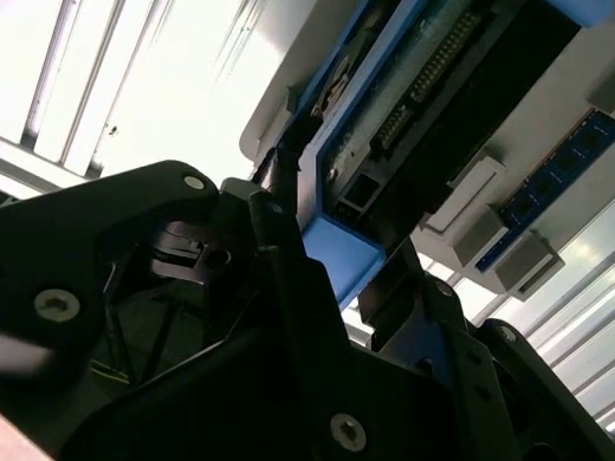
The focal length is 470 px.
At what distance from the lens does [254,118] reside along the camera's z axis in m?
0.261

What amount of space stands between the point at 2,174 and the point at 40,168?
2.4cm

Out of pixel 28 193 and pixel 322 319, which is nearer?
pixel 322 319

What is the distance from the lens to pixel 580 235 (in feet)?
0.997

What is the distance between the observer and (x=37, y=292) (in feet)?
0.206

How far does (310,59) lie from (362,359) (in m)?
0.196

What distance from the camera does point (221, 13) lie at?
0.775 feet

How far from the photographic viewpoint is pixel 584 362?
0.363 m

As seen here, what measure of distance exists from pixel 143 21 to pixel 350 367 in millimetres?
228

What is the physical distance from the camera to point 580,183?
0.278 metres

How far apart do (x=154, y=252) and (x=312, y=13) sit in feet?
0.580

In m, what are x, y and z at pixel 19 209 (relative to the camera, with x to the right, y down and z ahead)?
(-0.047, -0.003, 0.075)

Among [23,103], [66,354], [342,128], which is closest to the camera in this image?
[66,354]

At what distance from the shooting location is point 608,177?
0.278 metres

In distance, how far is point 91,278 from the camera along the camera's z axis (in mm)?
69

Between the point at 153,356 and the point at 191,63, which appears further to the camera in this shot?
the point at 153,356

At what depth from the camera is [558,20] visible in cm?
9.4

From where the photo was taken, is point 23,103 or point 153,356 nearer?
point 23,103

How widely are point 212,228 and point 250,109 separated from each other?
0.563 feet

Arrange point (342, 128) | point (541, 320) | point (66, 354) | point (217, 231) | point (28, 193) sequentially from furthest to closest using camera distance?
point (541, 320), point (28, 193), point (342, 128), point (217, 231), point (66, 354)

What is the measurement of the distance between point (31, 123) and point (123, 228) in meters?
0.230

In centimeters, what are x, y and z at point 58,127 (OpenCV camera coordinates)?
(-14.4, -6.0, 26.7)

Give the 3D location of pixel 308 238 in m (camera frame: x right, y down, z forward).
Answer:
(0.000, 0.002, 0.118)
